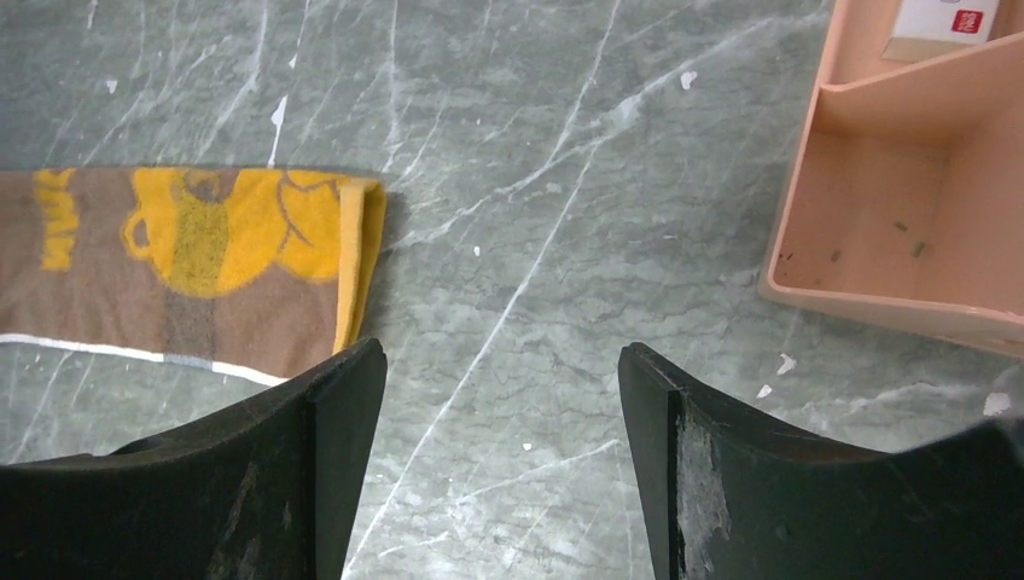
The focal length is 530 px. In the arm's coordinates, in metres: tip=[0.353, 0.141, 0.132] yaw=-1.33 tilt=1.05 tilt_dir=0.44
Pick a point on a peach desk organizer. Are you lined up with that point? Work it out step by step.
Peach desk organizer: pixel (897, 244)
Where the gripper would land if lowered straight down: (591, 358)
Error right in the picture ≈ 0.136 m
Error up in the picture ≈ 0.048 m
Picture right, in the arm's axes = (cos(yaw), sin(yaw)) = (cos(-1.33), sin(-1.33)) = (0.238, -0.971)
Picture up, in the arm's axes = (-sin(yaw), cos(yaw)) = (0.971, 0.238)
Move = error right × picture right + error up × picture up = 0.136 × (0.238, -0.971) + 0.048 × (0.971, 0.238) = (0.079, -0.121) m
Goal = tip + move = (0.353, 0.141) + (0.079, -0.121) = (0.432, 0.020) m
Distance to move = √(0.079² + (-0.121)²) = 0.145 m
Lined up (within 0.02 m)? 0.145 ≥ 0.02, so no
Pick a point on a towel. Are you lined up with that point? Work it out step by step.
Towel: pixel (197, 266)
Where the gripper would land if lowered straight down: (591, 358)
Error right in the picture ≈ -0.268 m
Error up in the picture ≈ 0.064 m
Picture right, in the arm's axes = (cos(yaw), sin(yaw)) = (cos(-1.33), sin(-1.33)) = (0.238, -0.971)
Picture up, in the arm's axes = (-sin(yaw), cos(yaw)) = (0.971, 0.238)
Move = error right × picture right + error up × picture up = -0.268 × (0.238, -0.971) + 0.064 × (0.971, 0.238) = (-0.002, 0.275) m
Goal = tip + move = (0.353, 0.141) + (-0.002, 0.275) = (0.351, 0.416) m
Distance to move = √((-0.002)² + 0.275²) = 0.275 m
Lined up (within 0.02 m)? 0.275 ≥ 0.02, so no
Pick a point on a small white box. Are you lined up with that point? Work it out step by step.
Small white box: pixel (940, 27)
Where the gripper would land if lowered straight down: (591, 358)
Error right in the picture ≈ 0.144 m
Error up in the picture ≈ 0.121 m
Picture right, in the arm's axes = (cos(yaw), sin(yaw)) = (cos(-1.33), sin(-1.33)) = (0.238, -0.971)
Picture up, in the arm's axes = (-sin(yaw), cos(yaw)) = (0.971, 0.238)
Move = error right × picture right + error up × picture up = 0.144 × (0.238, -0.971) + 0.121 × (0.971, 0.238) = (0.152, -0.111) m
Goal = tip + move = (0.353, 0.141) + (0.152, -0.111) = (0.505, 0.030) m
Distance to move = √(0.152² + (-0.111)²) = 0.188 m
Lined up (within 0.02 m)? 0.188 ≥ 0.02, so no
